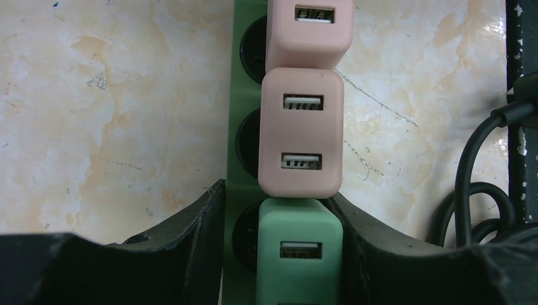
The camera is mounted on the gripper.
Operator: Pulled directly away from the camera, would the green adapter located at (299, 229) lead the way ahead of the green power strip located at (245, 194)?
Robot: No.
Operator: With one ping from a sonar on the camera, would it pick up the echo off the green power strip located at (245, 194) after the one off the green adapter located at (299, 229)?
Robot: Yes.
